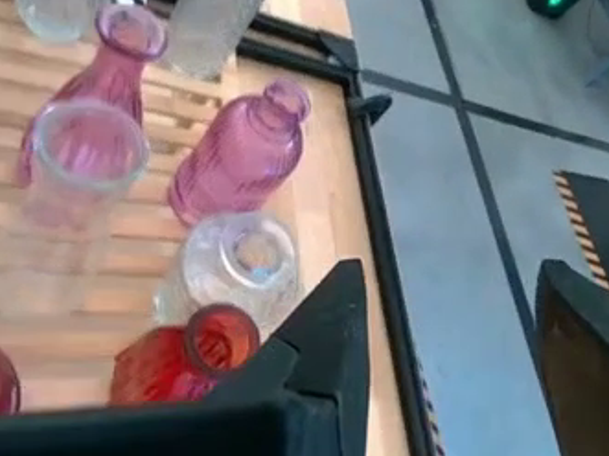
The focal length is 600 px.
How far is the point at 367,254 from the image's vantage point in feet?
2.38

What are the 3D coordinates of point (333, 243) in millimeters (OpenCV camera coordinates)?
(38, 18, 714)

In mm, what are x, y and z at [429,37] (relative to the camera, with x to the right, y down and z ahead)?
(591, -895, 2702)

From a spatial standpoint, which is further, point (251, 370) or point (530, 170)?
point (530, 170)

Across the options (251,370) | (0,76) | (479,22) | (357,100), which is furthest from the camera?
(479,22)

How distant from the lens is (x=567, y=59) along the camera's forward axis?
10.766 feet

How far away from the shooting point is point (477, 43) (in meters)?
2.88

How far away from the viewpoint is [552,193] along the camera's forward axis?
2.57 meters

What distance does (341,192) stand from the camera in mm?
755

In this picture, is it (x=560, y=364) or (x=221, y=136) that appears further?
(x=221, y=136)

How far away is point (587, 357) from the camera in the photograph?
0.07 meters

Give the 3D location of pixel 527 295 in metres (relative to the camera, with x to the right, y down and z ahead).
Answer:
(0.841, 0.253, 2.158)

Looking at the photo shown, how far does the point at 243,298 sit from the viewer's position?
13.83 inches

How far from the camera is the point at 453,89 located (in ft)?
8.49

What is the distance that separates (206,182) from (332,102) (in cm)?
44.9

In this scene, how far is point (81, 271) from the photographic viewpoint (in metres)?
0.36

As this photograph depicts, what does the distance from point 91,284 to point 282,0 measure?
2.018 ft

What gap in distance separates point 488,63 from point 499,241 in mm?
1079

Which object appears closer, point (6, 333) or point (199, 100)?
point (6, 333)

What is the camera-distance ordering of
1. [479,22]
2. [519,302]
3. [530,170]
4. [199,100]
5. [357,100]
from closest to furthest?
1. [199,100]
2. [357,100]
3. [519,302]
4. [530,170]
5. [479,22]

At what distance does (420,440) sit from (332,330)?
0.60 metres

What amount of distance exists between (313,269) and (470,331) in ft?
4.59

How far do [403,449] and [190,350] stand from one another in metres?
0.39
